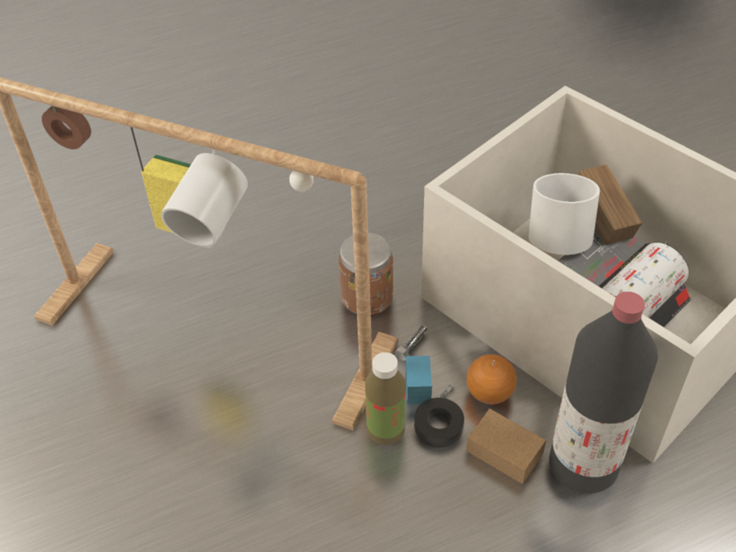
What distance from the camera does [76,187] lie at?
5.065ft

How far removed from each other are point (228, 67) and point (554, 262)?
0.91 metres

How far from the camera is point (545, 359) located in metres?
1.22

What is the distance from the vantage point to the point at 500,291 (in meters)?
1.21

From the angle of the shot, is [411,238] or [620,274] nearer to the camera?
[620,274]

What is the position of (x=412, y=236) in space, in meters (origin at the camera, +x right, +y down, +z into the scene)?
(0.071, -0.061, 1.448)

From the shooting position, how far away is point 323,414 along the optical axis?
1228mm

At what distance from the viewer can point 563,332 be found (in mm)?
1155

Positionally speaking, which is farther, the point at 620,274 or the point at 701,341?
the point at 620,274

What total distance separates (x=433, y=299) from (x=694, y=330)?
37.1 centimetres

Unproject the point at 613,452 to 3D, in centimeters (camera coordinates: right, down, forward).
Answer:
(28.6, 20.5, 107.4)

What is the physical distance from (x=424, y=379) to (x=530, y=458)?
0.561ft

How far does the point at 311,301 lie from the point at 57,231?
1.227 ft

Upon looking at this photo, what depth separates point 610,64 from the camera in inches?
68.73

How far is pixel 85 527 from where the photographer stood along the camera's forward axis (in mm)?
1125

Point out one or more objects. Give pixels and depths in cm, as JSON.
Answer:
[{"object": "jar", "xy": [376, 274], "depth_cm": 128.0}, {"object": "box", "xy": [505, 445], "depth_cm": 115.1}]

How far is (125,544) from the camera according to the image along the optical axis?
110.9 centimetres
